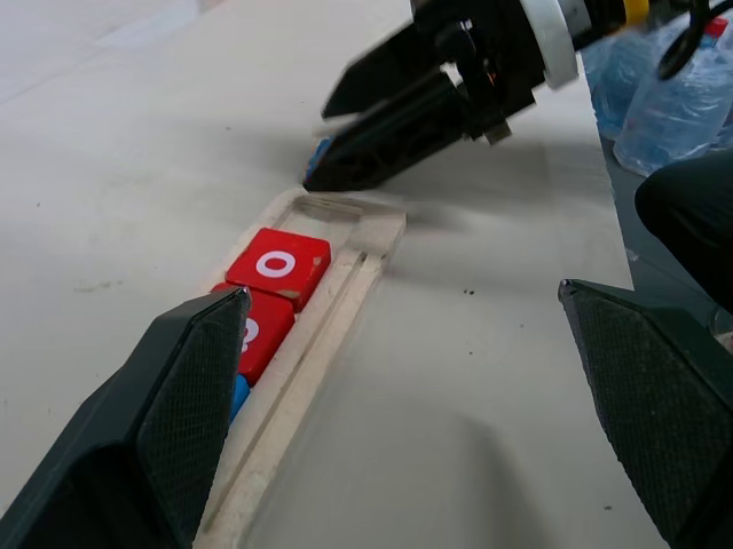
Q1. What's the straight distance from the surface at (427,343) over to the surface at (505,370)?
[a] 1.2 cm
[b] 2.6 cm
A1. b

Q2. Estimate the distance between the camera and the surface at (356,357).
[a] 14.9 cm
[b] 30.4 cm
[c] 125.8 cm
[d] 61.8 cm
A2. a

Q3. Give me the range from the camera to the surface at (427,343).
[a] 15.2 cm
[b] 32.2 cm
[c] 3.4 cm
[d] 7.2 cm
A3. a

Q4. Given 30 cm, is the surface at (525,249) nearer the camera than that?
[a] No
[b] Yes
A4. b

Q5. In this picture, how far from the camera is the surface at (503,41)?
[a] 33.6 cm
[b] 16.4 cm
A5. b

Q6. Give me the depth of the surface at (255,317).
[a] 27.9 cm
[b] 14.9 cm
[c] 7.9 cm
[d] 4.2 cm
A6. b

